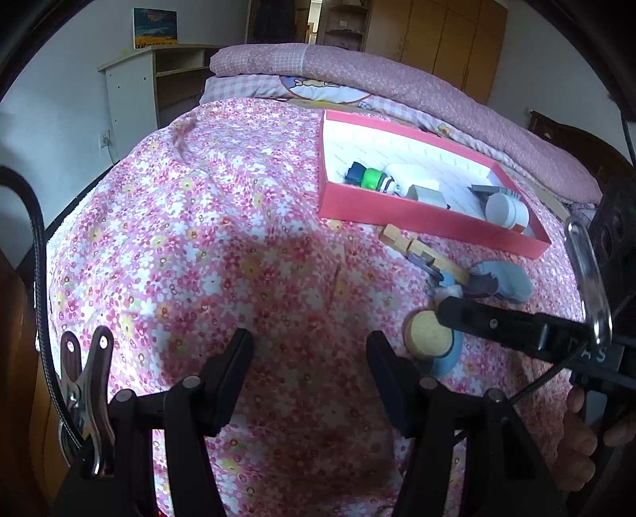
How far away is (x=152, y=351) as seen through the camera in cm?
10.2

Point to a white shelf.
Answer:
(131, 92)

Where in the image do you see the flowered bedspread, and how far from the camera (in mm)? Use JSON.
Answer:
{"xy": [223, 247], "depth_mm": 144}

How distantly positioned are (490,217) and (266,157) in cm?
24.4

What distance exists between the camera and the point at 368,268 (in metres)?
0.16

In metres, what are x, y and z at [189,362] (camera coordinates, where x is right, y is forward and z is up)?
(-0.058, 0.102, -0.044)

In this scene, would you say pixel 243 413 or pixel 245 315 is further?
pixel 245 315

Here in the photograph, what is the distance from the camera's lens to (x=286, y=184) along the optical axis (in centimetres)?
18.1

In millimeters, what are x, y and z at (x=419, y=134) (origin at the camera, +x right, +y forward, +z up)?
(149, 264, 184)

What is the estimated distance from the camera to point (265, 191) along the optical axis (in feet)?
0.55

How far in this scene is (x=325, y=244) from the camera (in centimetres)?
15.9

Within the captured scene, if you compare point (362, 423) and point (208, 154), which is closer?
point (362, 423)

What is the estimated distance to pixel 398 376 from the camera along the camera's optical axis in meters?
0.08

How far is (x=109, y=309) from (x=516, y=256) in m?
0.36

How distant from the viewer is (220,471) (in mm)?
85

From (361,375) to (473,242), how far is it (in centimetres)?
16.6

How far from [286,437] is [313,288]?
0.08 metres

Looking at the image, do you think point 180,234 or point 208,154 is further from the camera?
point 208,154

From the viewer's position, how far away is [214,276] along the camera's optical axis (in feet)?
0.44
